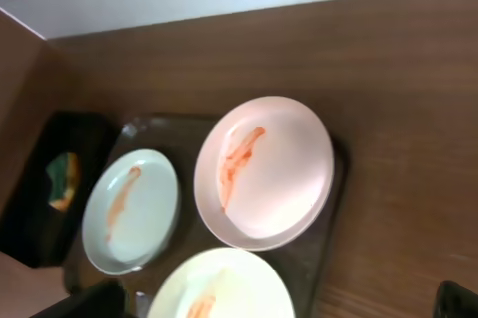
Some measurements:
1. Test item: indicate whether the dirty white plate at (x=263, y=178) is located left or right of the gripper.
I'd say left.
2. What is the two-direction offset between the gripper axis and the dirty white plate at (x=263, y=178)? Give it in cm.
The sideways and vertical offset from the gripper's axis to the dirty white plate at (x=263, y=178) is 1.9 centimetres left and 9.7 centimetres down.
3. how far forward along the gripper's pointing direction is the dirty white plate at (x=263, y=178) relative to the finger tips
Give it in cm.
The dirty white plate at (x=263, y=178) is 29.3 centimetres ahead.
